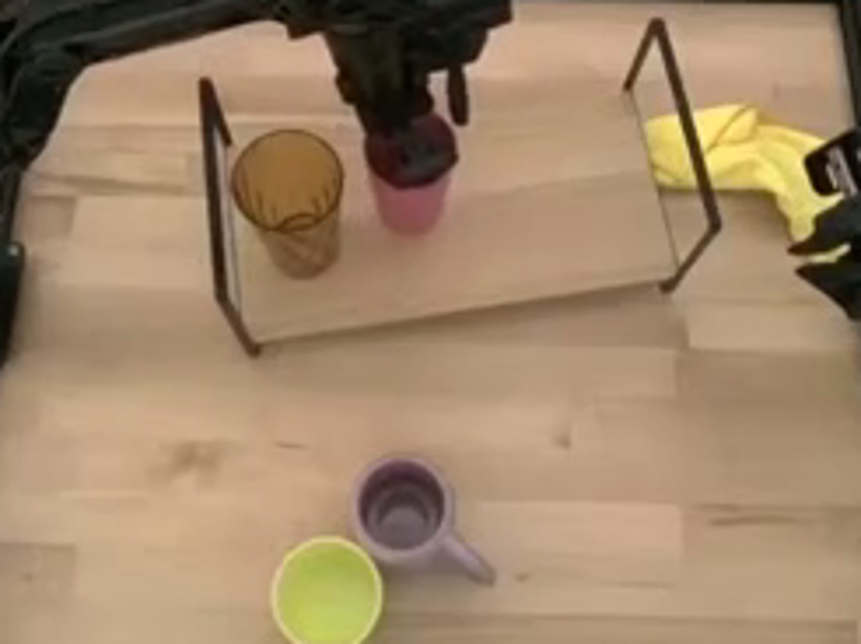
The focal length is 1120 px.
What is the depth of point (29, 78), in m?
0.69
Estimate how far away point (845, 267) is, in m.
0.77
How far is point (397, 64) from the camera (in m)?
0.80
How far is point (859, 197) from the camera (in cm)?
79.7
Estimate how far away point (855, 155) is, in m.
0.83
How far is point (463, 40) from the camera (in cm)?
81.9
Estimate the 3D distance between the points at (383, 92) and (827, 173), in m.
0.34
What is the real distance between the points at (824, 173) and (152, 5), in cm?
51.3
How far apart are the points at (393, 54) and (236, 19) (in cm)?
12.8
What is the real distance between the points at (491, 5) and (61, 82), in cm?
28.3
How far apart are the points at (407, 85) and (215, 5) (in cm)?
19.6
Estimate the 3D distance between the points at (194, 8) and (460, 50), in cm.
21.8
